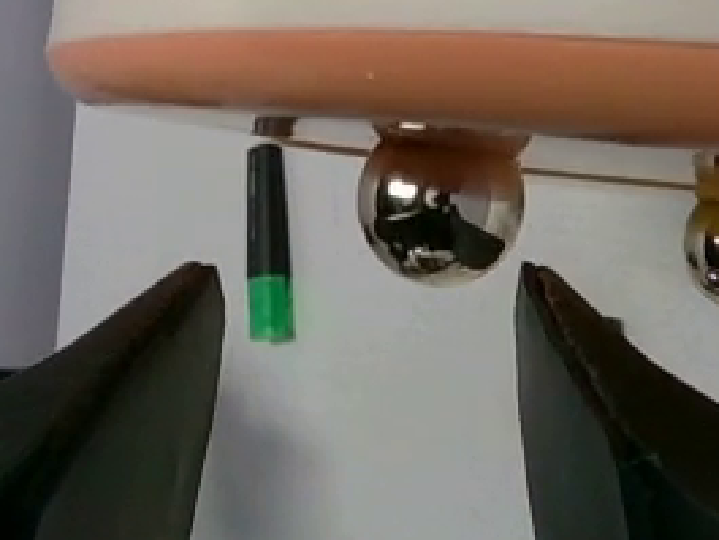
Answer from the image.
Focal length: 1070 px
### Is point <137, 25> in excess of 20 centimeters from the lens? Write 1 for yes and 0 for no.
0

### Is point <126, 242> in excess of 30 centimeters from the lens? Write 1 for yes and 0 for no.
1

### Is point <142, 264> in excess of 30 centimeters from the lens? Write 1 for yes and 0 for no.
1

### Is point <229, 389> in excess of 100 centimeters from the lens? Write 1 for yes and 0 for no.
0

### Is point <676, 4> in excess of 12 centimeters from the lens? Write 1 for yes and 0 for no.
0

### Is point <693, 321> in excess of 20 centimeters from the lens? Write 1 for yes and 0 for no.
1

